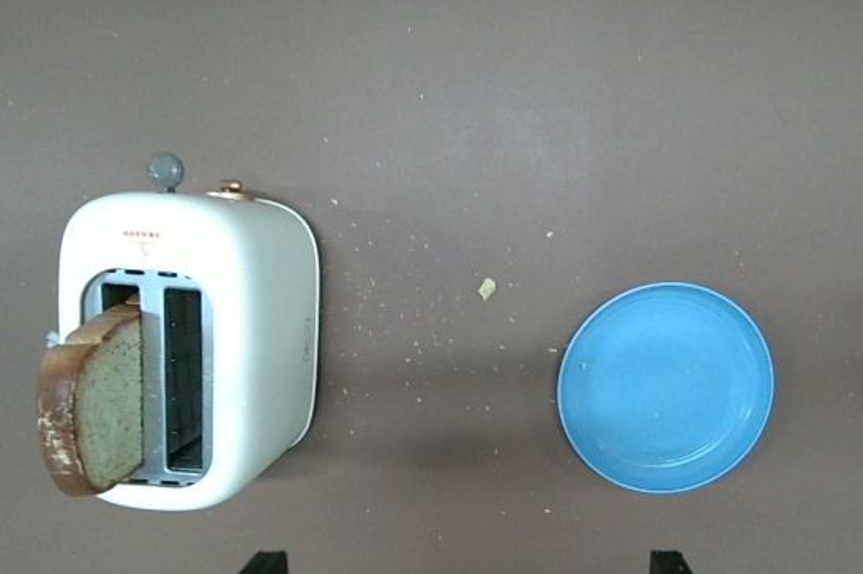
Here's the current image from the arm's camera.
Against the blue plate at (668, 374), is the top bread slice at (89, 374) nearer to or farther from the camera? Reply closer or farther.
Closer.
Is the toaster currently positioned right of the claw? (yes/no)
No.
Is the blue plate at (668, 374) to the right of the gripper? (yes/no)
Yes.
Would moving the top bread slice left or right bring it to the horizontal centre of the image?
Right.
In the wrist camera image, which vertical direction is the top bread slice from the toaster? Reply with down or up.
Down.
vertically in the picture, does the toaster go down or up to reach the blue plate at (668, 374)?
Down.
